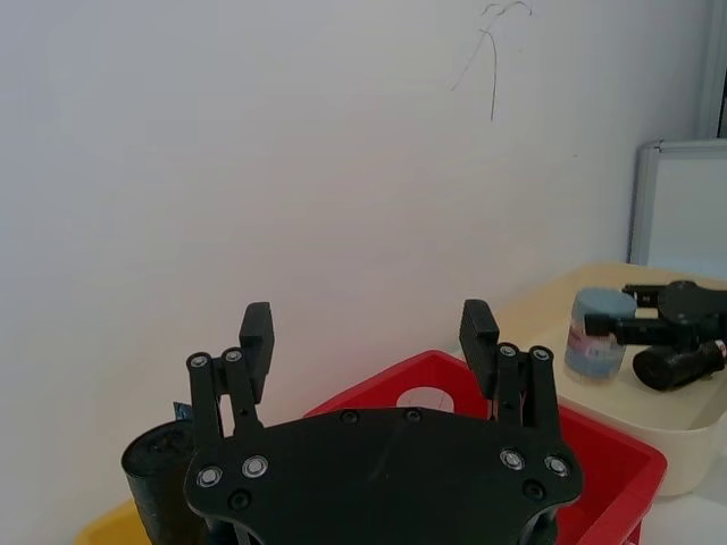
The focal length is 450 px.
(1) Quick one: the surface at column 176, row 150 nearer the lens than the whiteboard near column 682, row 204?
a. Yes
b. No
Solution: a.
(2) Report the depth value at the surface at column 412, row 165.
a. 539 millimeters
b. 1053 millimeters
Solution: a.
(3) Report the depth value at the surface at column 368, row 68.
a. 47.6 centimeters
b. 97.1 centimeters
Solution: a.
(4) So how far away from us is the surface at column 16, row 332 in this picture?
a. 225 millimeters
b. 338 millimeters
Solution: b.
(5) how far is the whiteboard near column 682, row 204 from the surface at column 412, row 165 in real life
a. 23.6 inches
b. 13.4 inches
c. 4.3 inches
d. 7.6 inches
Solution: a.
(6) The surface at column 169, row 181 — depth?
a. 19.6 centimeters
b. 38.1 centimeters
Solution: b.
